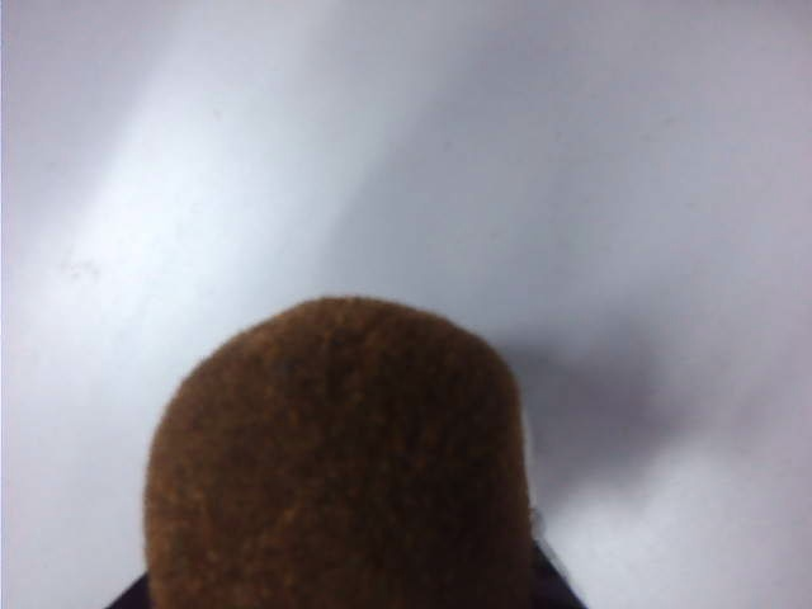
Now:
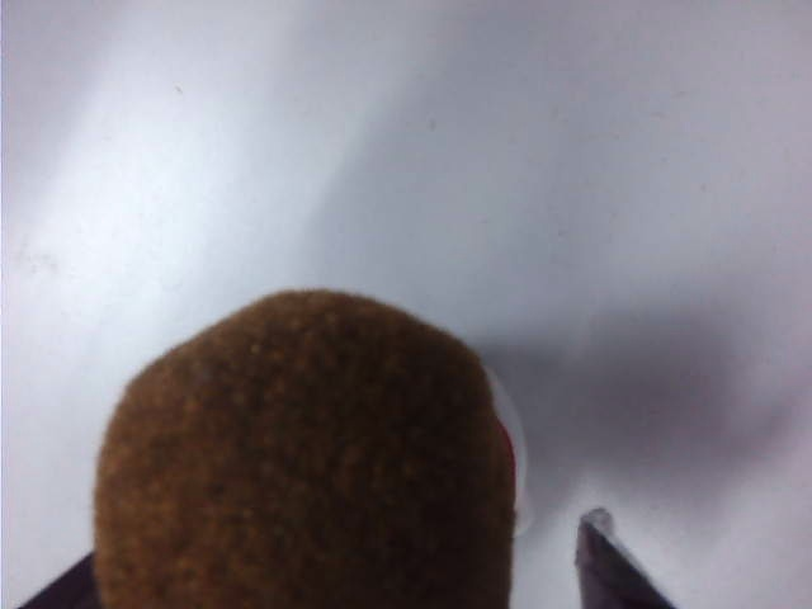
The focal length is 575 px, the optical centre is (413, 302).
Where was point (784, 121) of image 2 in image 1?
[756, 149]
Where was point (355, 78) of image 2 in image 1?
[374, 107]
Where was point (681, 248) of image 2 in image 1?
[665, 262]
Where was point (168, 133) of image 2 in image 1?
[203, 155]
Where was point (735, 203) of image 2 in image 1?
[713, 222]
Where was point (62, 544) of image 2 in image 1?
[92, 533]
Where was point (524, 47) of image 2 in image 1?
[525, 82]
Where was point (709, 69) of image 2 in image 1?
[690, 103]
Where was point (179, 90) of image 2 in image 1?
[215, 116]
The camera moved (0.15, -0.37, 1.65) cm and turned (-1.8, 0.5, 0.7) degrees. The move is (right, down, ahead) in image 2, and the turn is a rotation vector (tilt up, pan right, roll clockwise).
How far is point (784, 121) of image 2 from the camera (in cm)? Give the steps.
Same point in image 1: (756, 149)
Lens distortion: small
With the camera's turn undone = (756, 149) rotated by (1.8, -0.5, -0.7) degrees = (750, 126)
Shift in x = 750 − 784 = -34 px
Pixels from centre = 750 − 413 = 337 px
Depth = (focal length × move right − pixels from centre × move ahead) ÷ shift = (575 × 0.15 − 337 × 1.65) ÷ (-34) = (86.25 − 556.05) ÷ (-34) = -469.8 ÷ (-34) = 13.8 cm
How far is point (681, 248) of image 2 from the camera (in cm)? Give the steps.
Same point in image 1: (665, 262)
Lens distortion: small
With the camera's turn undone = (665, 262) rotated by (1.8, -0.5, -0.7) degrees = (659, 241)
Shift in x = 659 − 681 = -22 px
Pixels from centre = 659 − 413 = 246 px
Depth = (focal length × move right − pixels from centre × move ahead) ÷ shift = (575 × 0.15 − 246 × 1.65) ÷ (-22) = (86.25 − 405.9) ÷ (-22) = -319.65 ÷ (-22) = 14.5 cm
